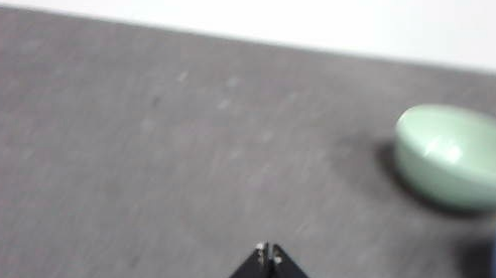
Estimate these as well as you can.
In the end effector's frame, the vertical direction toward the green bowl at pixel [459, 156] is down.
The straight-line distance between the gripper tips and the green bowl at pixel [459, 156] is 420 millimetres.
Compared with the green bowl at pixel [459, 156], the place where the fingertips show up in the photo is lower.
